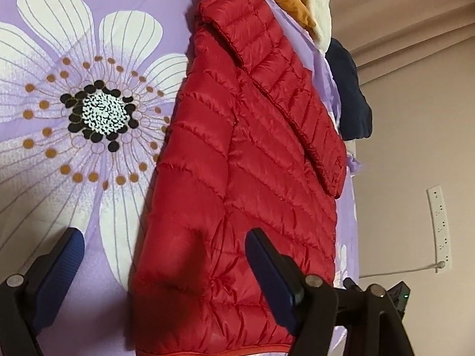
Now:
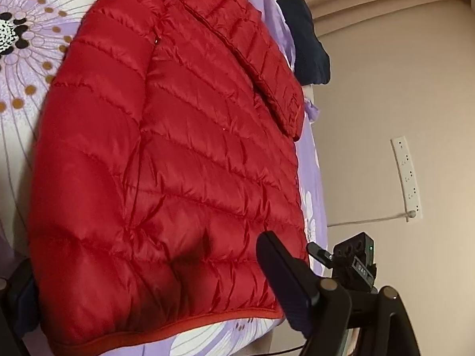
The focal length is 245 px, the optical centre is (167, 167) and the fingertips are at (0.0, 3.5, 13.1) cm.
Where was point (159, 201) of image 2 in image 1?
[234, 260]
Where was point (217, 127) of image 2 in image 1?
[277, 198]
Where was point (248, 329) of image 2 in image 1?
out of view
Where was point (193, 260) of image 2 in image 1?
[252, 304]
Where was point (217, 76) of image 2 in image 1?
[278, 150]
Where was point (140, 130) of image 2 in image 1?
[224, 204]
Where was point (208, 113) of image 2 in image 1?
[271, 186]
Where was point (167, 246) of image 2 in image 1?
[236, 293]
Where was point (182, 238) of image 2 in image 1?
[247, 288]
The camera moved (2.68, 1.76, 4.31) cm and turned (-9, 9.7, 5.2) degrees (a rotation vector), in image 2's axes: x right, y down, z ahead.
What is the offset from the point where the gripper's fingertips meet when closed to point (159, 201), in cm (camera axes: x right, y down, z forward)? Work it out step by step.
Same point in image 1: (234, 260)
Lens distortion: too large to triangulate
Estimated depth ≈ 12.5 cm
Right of the camera = (x − centre x) × depth ÷ focal length = (159 − 167) × 12.5 ÷ 245 = -0.4 cm
Down from the camera = (y − centre y) × depth ÷ focal length = (201 − 167) × 12.5 ÷ 245 = 1.7 cm
From the fingertips = (right, down, depth) − fingertips = (-0.4, 1.7, 12.5) − (0.0, 3.5, 13.1) = (-0.4, -1.8, -0.6) cm
Between the fingers? maybe
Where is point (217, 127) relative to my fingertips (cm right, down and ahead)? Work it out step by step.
Same point in image 1: (277, 198)
Lens distortion: too large to triangulate
Estimated depth ≈ 18.1 cm
Right of the camera = (x − centre x) × depth ÷ focal length = (217 − 167) × 18.1 ÷ 245 = 3.7 cm
Down from the camera = (y − centre y) × depth ÷ focal length = (127 − 167) × 18.1 ÷ 245 = -3.0 cm
From the fingertips = (right, down, depth) − fingertips = (3.7, -3.0, 18.1) − (0.0, 3.5, 13.1) = (3.7, -6.5, 5.0) cm
Between the fingers? no
